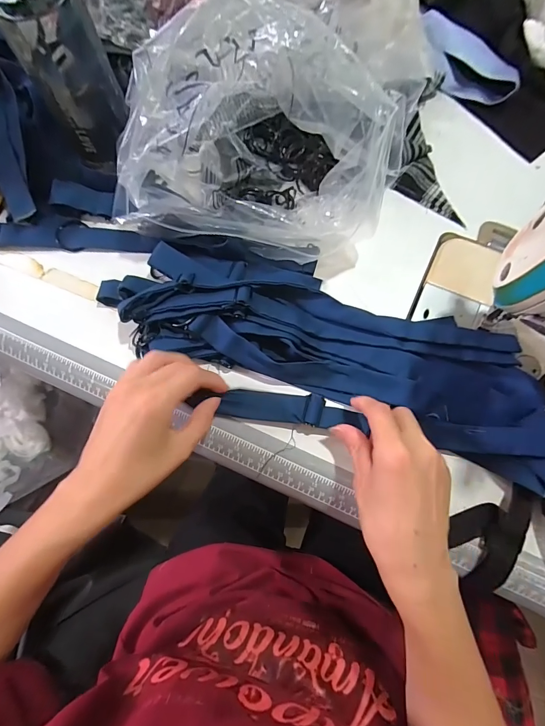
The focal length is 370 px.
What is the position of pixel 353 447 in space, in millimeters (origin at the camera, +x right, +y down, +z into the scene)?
(64, 68, 285)

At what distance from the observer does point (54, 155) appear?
386 millimetres

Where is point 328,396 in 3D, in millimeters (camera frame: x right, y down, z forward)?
(51, 32, 331)

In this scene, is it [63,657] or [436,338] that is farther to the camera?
[63,657]

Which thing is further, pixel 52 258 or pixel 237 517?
pixel 237 517

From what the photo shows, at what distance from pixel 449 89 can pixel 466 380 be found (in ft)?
1.121

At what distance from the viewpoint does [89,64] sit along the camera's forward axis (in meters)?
0.328

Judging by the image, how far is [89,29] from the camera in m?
0.313

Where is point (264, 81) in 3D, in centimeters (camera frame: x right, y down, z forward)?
(-0.5, -18.6, 26.2)

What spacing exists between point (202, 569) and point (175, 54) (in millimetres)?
494

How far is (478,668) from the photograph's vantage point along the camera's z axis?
0.813ft

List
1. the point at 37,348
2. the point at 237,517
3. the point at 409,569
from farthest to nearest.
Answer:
the point at 237,517
the point at 37,348
the point at 409,569

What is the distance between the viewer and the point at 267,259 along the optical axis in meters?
0.365

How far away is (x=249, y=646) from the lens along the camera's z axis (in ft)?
1.129

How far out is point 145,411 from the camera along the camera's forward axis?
25.0 centimetres

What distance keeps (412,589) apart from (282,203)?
36.1 centimetres

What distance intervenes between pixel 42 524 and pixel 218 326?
0.662 feet

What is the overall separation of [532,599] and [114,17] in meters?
0.692

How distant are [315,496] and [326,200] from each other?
263 millimetres

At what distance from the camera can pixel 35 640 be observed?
0.397 m

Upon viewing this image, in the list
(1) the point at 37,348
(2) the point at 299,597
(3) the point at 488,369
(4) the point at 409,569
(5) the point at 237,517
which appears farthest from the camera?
(5) the point at 237,517

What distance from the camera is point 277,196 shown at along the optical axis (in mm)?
397
